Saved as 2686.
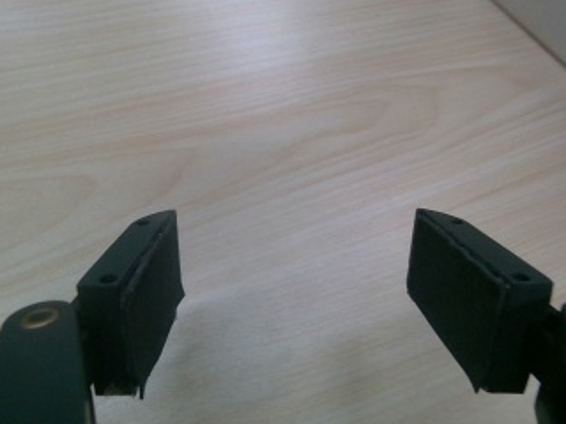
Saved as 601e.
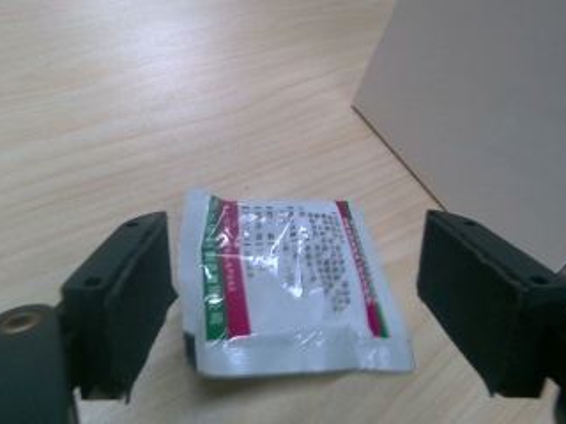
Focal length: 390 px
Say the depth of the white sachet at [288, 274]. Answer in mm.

145 millimetres

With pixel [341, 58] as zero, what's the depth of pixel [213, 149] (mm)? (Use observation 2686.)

-37 millimetres

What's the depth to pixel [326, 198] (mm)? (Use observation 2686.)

169 millimetres

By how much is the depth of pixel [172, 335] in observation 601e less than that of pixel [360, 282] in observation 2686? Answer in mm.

21 millimetres

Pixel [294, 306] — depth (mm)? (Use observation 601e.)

138 millimetres

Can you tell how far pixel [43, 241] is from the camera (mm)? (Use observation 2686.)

144 millimetres

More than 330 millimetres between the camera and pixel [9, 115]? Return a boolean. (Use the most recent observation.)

false

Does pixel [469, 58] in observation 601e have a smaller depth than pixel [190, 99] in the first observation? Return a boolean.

true

